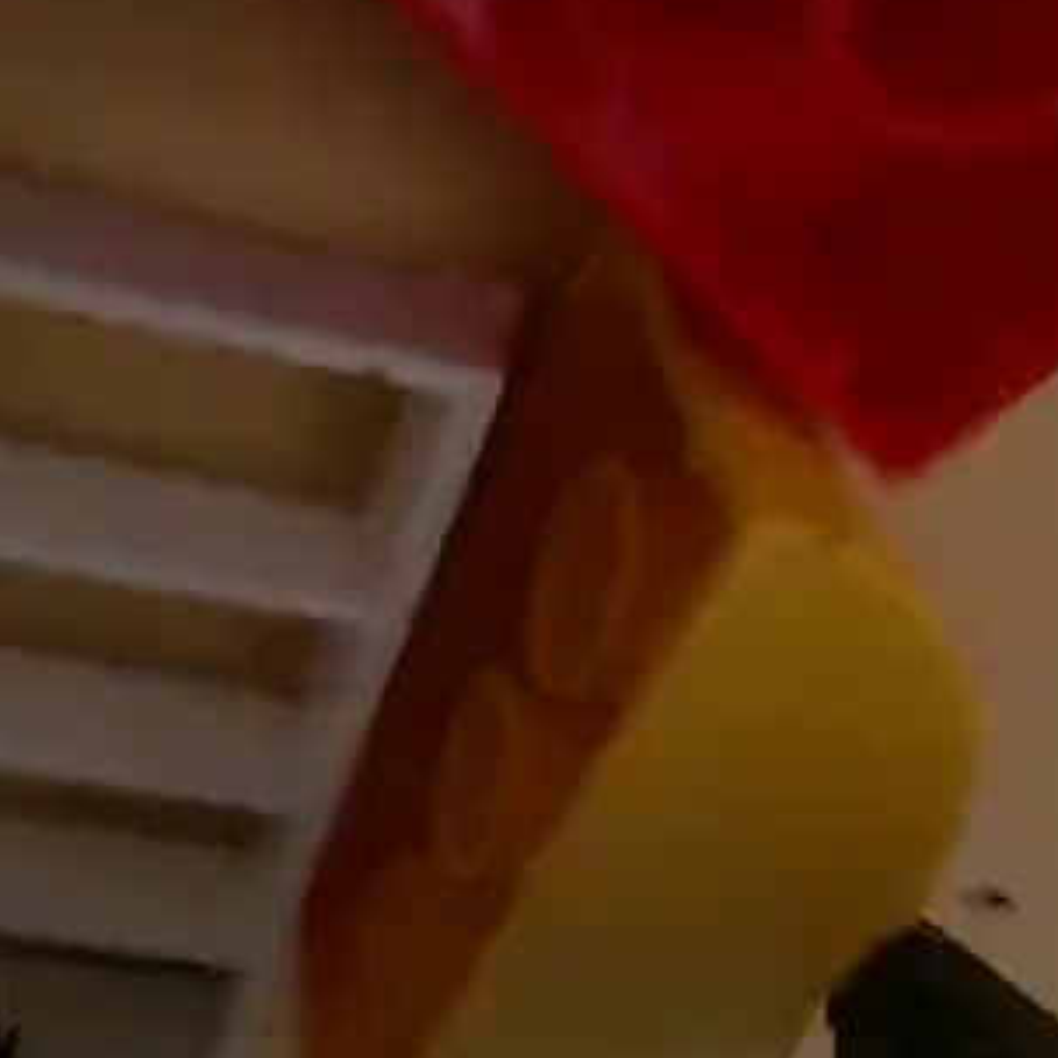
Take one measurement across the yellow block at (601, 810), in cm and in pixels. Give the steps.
True size ~ 3.3 cm
Edge pixels: (372, 723), (900, 925)
Apparent size = sqrt((900 - 372)**2 + (925 - 723)**2) = 565 px
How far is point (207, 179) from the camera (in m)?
0.076
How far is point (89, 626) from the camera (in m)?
0.091
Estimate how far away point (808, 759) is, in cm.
6.2
